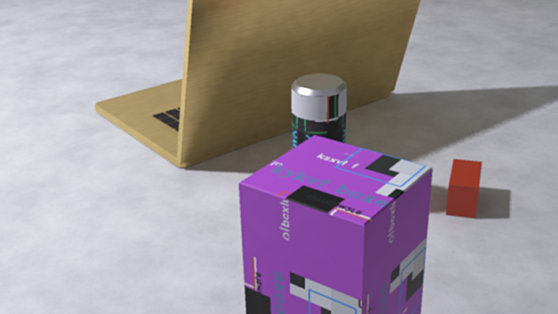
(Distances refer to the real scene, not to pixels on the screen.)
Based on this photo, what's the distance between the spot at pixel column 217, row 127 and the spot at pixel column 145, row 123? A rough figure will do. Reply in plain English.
Between the spot at pixel column 217, row 127 and the spot at pixel column 145, row 123, the distance is 14 centimeters.

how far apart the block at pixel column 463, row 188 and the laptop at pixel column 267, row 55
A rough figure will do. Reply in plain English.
The laptop at pixel column 267, row 55 lies at a distance from the block at pixel column 463, row 188 of about 26 centimeters.

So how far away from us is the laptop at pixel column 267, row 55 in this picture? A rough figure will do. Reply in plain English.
The z-distance from the camera to the laptop at pixel column 267, row 55 is 82 centimeters.

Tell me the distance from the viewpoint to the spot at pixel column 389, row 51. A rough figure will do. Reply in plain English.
The estimated depth of the spot at pixel column 389, row 51 from the camera is 96 centimeters.

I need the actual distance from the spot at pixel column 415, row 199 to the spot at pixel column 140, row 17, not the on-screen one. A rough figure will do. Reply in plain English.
The straight-line distance between the spot at pixel column 415, row 199 and the spot at pixel column 140, row 17 is 113 centimeters.

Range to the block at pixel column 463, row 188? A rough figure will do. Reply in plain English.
From where the picture was taken, the block at pixel column 463, row 188 is about 72 centimeters away.

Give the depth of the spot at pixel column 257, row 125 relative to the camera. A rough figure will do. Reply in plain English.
The distance between the camera and the spot at pixel column 257, row 125 comes out to 88 centimeters.

